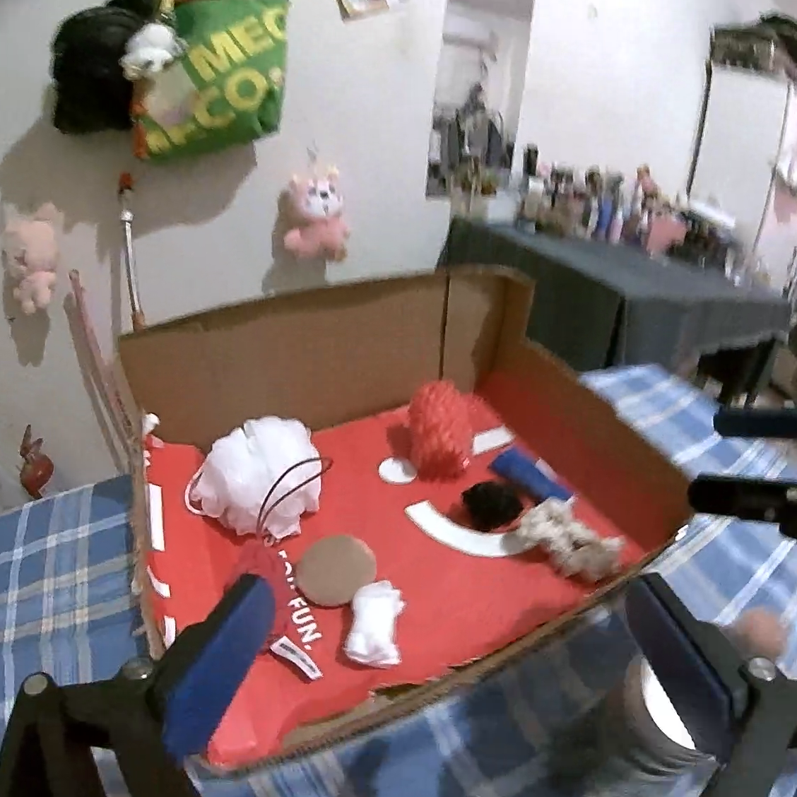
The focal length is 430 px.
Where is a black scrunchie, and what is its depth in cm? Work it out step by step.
Location: (491, 505)
Edges: (461, 503), (524, 508)
Size in the image = √((524 − 461)² + (508 − 503)²) = 63 px
Physical size ≈ 4.8 cm
Distance = focal length × physical size ÷ size in the image = 430 × 4.8 ÷ 63 = 32.8 cm
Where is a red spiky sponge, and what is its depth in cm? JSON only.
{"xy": [441, 434], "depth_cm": 34.0}
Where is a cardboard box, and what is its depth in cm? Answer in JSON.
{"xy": [321, 346], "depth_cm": 34.0}
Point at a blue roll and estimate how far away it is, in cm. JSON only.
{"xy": [530, 477], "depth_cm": 35.3}
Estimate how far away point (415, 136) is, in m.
0.954
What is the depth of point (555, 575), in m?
0.298
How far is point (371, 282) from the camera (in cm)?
32.8
